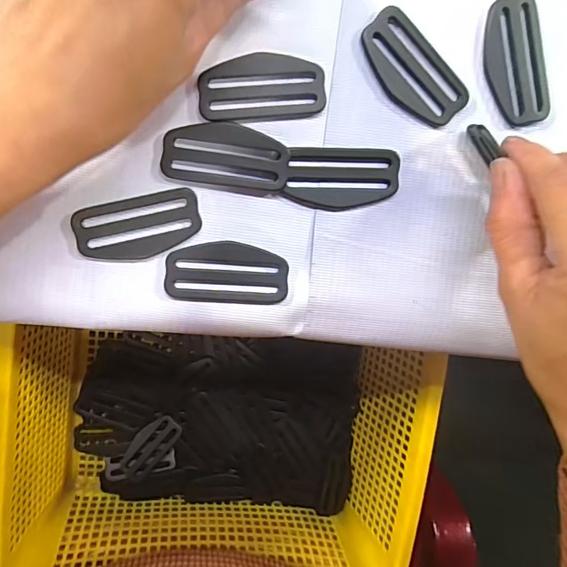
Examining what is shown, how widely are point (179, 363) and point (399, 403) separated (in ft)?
0.609

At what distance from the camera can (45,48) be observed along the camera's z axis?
12.7 cm

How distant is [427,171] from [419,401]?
0.194 meters

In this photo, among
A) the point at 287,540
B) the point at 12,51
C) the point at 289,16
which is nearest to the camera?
the point at 12,51

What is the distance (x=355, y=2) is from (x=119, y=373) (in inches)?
12.81

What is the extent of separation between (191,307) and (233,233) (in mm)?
42

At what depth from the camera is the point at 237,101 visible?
20.3 cm

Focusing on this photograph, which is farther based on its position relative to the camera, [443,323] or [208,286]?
[443,323]

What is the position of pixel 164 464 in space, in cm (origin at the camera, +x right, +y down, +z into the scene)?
(-10.6, 15.8, 39.2)

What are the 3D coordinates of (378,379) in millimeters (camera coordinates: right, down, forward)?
(81, 82, 396)

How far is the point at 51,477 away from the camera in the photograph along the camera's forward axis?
0.364 meters

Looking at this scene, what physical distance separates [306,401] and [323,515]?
105mm

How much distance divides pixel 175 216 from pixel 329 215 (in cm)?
7.5

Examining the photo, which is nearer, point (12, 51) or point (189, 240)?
point (12, 51)

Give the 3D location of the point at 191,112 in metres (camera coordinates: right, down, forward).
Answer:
(-0.043, -0.080, 0.200)

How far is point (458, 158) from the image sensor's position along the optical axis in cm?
22.5

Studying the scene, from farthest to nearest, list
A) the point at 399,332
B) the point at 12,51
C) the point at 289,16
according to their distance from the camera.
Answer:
1. the point at 399,332
2. the point at 289,16
3. the point at 12,51

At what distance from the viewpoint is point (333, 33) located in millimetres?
204

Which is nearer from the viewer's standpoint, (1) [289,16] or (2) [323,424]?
(1) [289,16]

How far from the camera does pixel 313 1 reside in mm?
201

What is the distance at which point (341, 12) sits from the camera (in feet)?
0.665

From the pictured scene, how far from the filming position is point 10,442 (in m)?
0.283

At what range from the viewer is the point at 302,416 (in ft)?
1.339
